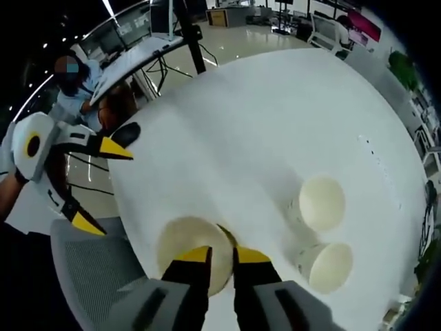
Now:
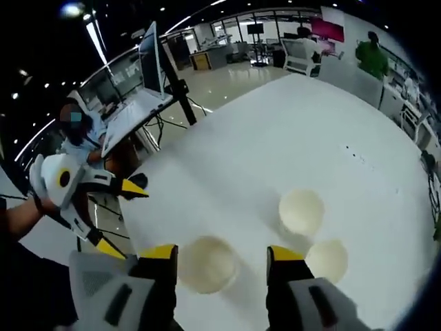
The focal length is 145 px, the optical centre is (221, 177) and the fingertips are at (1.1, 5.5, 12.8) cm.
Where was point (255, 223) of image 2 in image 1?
[264, 205]
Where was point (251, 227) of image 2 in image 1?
[258, 208]
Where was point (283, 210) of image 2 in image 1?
[303, 197]
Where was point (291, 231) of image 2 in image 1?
[306, 223]
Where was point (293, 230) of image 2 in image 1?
[307, 222]
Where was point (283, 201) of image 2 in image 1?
[305, 186]
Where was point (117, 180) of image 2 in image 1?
[96, 138]
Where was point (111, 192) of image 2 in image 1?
[88, 153]
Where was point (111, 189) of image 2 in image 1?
[89, 150]
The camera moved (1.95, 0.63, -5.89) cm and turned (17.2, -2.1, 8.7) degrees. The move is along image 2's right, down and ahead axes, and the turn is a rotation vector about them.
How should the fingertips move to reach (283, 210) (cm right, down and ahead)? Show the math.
Match in image 1: (303, 197)
Lens distortion: too large to triangulate
Depth by eye ≈ 18.4 cm
Right of the camera ≈ 8.6 cm
Down from the camera ≈ 4.6 cm
Offset = (right, down, depth) − fingertips = (8.6, 4.6, 18.4) − (1.1, 5.5, 12.8) = (7.5, -0.9, 5.6) cm
Would closing now pinch that exact spot? no
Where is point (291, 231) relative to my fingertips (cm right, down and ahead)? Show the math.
Match in image 1: (306, 223)
Lens distortion: too large to triangulate
Depth by eye ≈ 16.5 cm
Right of the camera ≈ 9.2 cm
Down from the camera ≈ 7.1 cm
Offset = (right, down, depth) − fingertips = (9.2, 7.1, 16.5) − (1.1, 5.5, 12.8) = (8.1, 1.6, 3.7) cm
Would closing now pinch that exact spot? no
